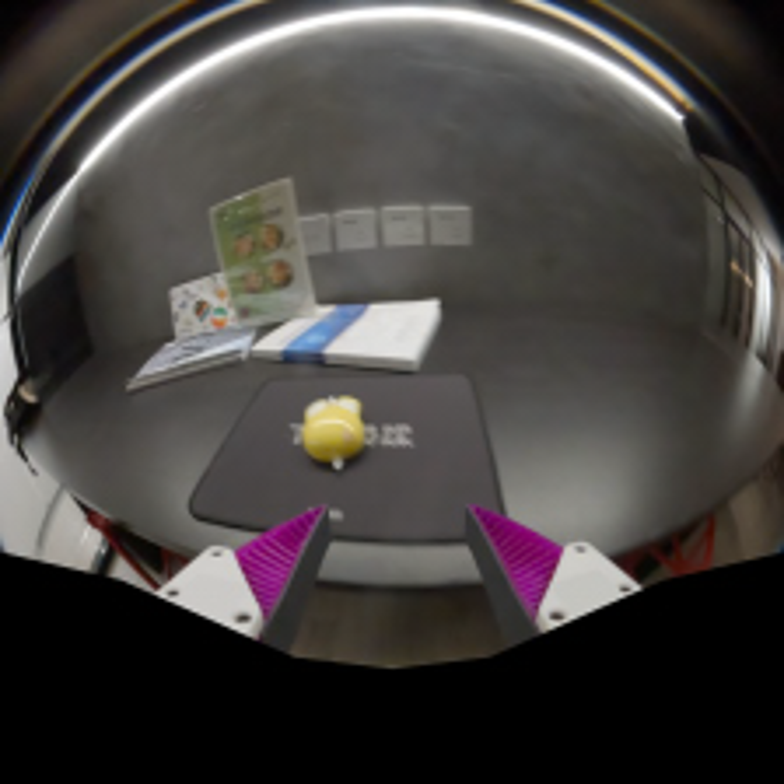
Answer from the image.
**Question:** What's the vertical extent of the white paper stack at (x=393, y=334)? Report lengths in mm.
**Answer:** 36 millimetres

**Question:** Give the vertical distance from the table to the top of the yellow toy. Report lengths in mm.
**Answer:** 46 millimetres

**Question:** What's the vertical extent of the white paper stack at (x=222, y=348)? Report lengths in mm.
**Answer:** 25 millimetres

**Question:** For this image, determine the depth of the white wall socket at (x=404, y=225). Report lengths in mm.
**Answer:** 590 millimetres

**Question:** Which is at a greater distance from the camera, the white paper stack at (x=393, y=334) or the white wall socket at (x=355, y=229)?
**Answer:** The white wall socket

